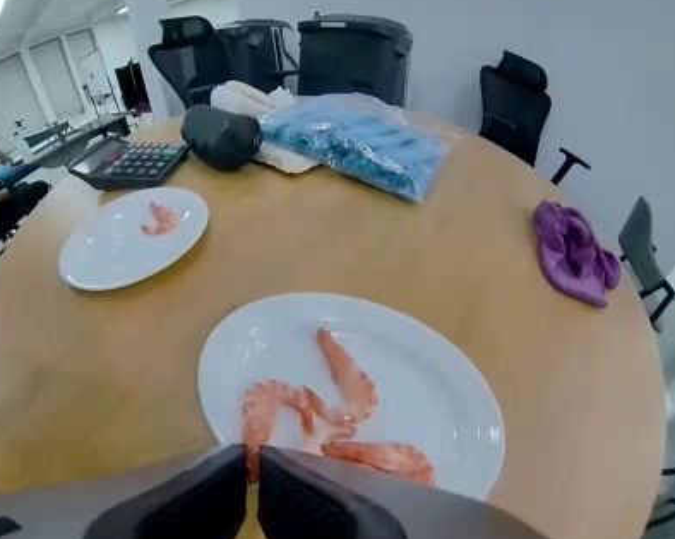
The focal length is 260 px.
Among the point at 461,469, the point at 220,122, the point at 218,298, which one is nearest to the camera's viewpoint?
the point at 461,469

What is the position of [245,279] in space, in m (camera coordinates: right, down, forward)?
(-0.067, 0.006, 0.185)

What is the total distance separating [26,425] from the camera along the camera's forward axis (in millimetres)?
66

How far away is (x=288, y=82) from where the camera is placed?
1.46 m

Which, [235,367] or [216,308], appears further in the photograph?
[216,308]

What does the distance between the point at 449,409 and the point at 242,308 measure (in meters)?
0.14

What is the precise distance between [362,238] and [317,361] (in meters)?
0.13

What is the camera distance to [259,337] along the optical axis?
0.14m

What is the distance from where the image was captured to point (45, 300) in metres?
0.13

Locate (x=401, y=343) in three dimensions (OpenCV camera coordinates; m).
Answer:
(0.041, 0.044, 0.160)

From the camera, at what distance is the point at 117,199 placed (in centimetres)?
22.3

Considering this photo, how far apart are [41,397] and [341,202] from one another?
1.032 feet

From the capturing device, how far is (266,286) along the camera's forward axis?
0.18m

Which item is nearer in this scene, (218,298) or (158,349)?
(158,349)

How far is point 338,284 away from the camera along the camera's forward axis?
0.20 metres

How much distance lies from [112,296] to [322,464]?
0.19m

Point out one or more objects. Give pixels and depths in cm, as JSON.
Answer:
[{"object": "plate", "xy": [453, 394], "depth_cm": 14.3}]

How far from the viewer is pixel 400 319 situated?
0.556 feet
